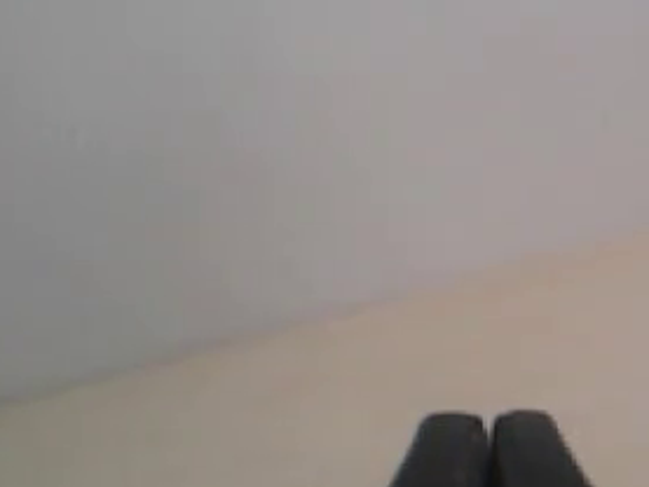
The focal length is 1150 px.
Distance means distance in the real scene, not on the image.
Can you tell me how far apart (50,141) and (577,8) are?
287 mm

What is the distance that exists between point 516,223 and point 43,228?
0.263 meters

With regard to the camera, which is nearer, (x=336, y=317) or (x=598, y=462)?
(x=598, y=462)

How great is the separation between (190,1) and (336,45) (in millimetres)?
77

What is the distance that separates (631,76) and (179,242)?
0.886 feet

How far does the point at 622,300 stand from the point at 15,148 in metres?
0.327

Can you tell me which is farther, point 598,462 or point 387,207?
point 387,207

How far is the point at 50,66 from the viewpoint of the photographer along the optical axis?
1.981ft

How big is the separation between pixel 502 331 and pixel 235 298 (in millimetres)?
165

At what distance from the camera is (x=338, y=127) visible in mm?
633

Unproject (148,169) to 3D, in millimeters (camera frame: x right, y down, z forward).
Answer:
(-93, -40, 639)

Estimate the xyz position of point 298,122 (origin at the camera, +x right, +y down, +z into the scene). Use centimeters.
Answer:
(-1.4, -6.5, 63.0)

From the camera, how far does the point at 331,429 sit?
1.874 feet

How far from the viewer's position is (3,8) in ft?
1.919

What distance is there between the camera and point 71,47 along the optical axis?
59.9 cm

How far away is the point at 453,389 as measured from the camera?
570 millimetres

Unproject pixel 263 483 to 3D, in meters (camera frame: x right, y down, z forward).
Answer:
(-0.027, 0.110, 0.548)

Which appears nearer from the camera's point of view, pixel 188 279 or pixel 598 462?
pixel 598 462

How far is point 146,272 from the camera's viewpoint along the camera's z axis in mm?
673

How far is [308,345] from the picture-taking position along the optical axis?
66.0 centimetres

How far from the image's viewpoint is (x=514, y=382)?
1.837 feet
